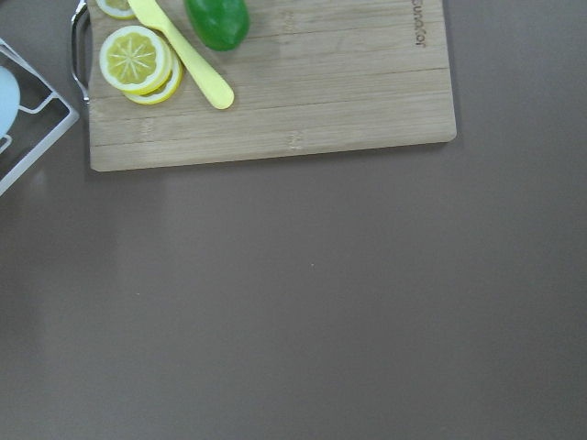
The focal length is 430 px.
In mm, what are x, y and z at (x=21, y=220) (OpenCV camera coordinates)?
(-251, -2, 392)

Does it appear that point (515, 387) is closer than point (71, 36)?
Yes

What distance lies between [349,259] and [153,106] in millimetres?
224

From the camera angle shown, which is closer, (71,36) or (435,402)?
(435,402)

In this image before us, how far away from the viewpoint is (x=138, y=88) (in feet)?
1.21

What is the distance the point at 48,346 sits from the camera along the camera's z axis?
1.258 ft

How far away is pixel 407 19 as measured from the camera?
1.280ft

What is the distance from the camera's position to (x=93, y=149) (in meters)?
0.38

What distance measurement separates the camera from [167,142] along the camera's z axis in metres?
0.38

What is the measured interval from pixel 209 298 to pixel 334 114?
200 millimetres

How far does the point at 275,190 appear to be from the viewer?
0.39 m

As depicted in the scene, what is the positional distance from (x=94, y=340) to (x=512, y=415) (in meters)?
0.38

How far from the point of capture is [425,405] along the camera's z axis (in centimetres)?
37.6

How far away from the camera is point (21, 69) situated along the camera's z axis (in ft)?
1.28

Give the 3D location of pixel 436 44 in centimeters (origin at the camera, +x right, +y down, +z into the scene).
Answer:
(12.9, -16.2, 38.8)

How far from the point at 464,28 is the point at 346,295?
275mm

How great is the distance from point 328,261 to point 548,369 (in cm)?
21.6

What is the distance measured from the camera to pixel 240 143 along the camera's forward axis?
380 mm

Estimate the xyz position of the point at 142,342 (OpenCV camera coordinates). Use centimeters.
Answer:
(-13.6, 10.8, 38.3)

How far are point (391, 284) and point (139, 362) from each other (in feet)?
0.77
